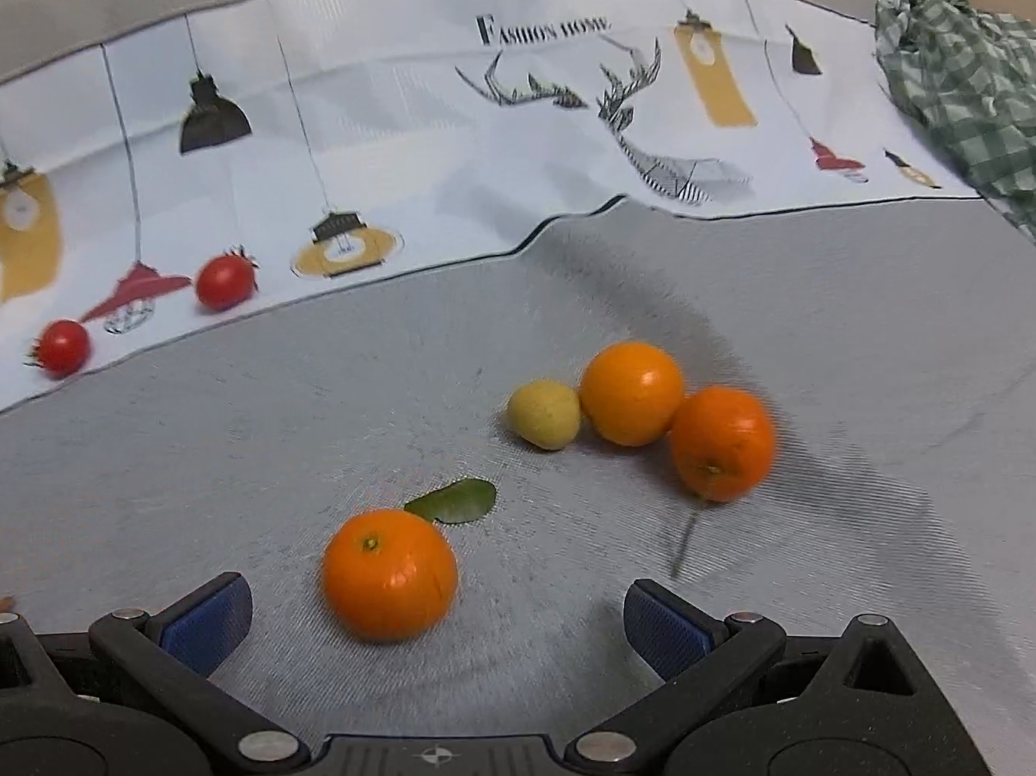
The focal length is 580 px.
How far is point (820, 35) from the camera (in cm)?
44.1
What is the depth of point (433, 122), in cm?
38.9
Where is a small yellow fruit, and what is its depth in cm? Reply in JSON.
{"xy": [544, 412], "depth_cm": 20.2}
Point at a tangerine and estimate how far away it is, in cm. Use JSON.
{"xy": [390, 567], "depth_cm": 15.1}
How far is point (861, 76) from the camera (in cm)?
46.4
